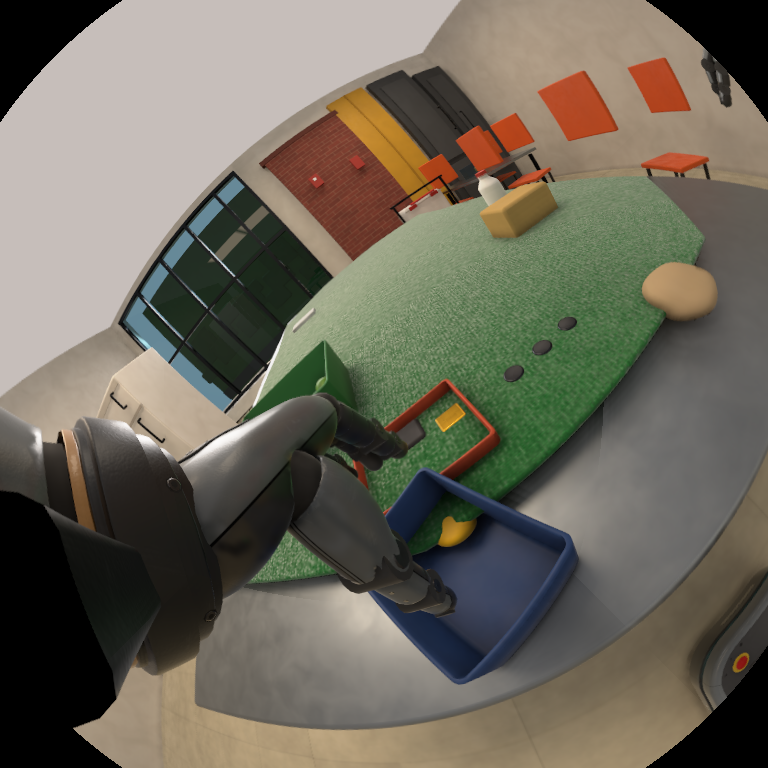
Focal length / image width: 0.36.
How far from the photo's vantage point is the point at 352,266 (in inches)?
102.51

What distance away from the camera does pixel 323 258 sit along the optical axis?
14.042 ft

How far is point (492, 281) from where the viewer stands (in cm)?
58.6

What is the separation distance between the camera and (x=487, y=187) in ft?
2.85

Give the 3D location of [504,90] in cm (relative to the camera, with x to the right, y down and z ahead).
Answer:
(198.5, -483.5, 244.7)

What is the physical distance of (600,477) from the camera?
22.4 cm

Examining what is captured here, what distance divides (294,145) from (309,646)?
525.2 centimetres

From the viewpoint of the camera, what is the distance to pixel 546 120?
8.023ft

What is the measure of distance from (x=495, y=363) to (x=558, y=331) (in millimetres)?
112

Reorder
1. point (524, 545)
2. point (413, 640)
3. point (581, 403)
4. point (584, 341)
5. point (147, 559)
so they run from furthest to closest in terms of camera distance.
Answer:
point (584, 341) > point (581, 403) > point (524, 545) > point (413, 640) > point (147, 559)

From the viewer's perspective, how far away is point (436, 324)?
0.62 meters

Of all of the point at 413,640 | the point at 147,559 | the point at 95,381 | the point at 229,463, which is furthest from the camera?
the point at 95,381

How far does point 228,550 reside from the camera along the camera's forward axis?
0.158ft

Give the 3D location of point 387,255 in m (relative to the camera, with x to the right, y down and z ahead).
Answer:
(0.023, -0.860, 1.741)

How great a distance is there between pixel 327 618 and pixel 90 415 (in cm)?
485.6

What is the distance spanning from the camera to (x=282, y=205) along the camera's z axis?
371.8 cm

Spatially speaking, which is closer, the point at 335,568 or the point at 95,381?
the point at 335,568

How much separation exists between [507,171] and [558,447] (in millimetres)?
5945

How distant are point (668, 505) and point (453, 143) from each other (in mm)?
5575

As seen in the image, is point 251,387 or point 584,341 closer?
point 584,341

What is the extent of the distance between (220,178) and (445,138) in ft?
12.77

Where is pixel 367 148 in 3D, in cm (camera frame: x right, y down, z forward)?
(-26.8, -382.9, 342.0)
